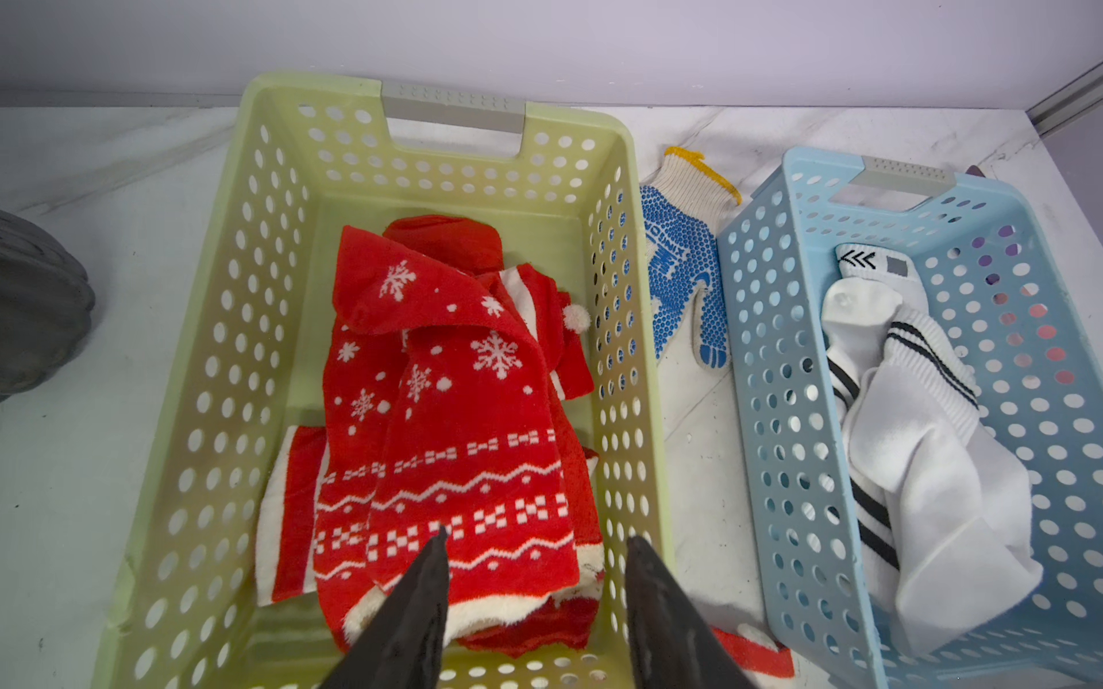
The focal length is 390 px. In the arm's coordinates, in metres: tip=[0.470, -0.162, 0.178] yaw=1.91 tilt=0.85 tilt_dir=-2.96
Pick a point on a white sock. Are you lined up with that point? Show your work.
White sock: pixel (867, 262)
Spot straight below the gripper: (515, 536)
Offset right in the image ≈ 0.298 m
Offset up in the image ≈ 0.186 m
Image right, in the arm's axes = (cos(yaw), sin(yaw)) = (cos(1.91), sin(1.91)) = (-0.333, 0.943)
Image up, in the arm's axes = (-sin(yaw), cos(yaw)) = (-0.943, -0.333)
Move = offset right * image right + offset up * image up = 0.298 * (-0.333, 0.943) + 0.186 * (-0.943, -0.333) = (-0.275, 0.219) m
Goal = tip + move = (0.470, -0.162) + (-0.275, 0.219) = (0.195, 0.057) m
Length of the move = sqrt((-0.275)^2 + 0.219^2) = 0.352 m
Lined up (within 0.02 m)? 0.352 >= 0.02, so no
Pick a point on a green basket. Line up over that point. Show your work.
Green basket: pixel (319, 173)
Spot straight below the gripper: (515, 536)
Offset right in the image ≈ -0.129 m
Offset up in the image ≈ 0.200 m
Image right, in the arm's axes = (cos(yaw), sin(yaw)) = (cos(1.91), sin(1.91)) = (-0.333, 0.943)
Image up, in the arm's axes = (-sin(yaw), cos(yaw)) = (-0.943, -0.333)
Move = offset right * image right + offset up * image up = -0.129 * (-0.333, 0.943) + 0.200 * (-0.943, -0.333) = (-0.146, -0.188) m
Goal = tip + move = (0.470, -0.162) + (-0.146, -0.188) = (0.324, -0.350) m
Length of the move = sqrt((-0.146)^2 + (-0.188)^2) = 0.238 m
Lined up already (within 0.02 m)? 0.238 >= 0.02, so no
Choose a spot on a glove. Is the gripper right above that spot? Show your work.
Glove: pixel (691, 199)
Spot straight below the gripper: (515, 536)
Offset right in the image ≈ 0.147 m
Offset up in the image ≈ 0.229 m
Image right, in the arm's axes = (cos(yaw), sin(yaw)) = (cos(1.91), sin(1.91)) = (-0.333, 0.943)
Image up, in the arm's axes = (-sin(yaw), cos(yaw)) = (-0.943, -0.333)
Move = offset right * image right + offset up * image up = 0.147 * (-0.333, 0.943) + 0.229 * (-0.943, -0.333) = (-0.265, 0.062) m
Goal = tip + move = (0.470, -0.162) + (-0.265, 0.062) = (0.205, -0.100) m
Length of the move = sqrt((-0.265)^2 + 0.062^2) = 0.272 m
Lined up (within 0.02 m)? 0.272 >= 0.02, so no
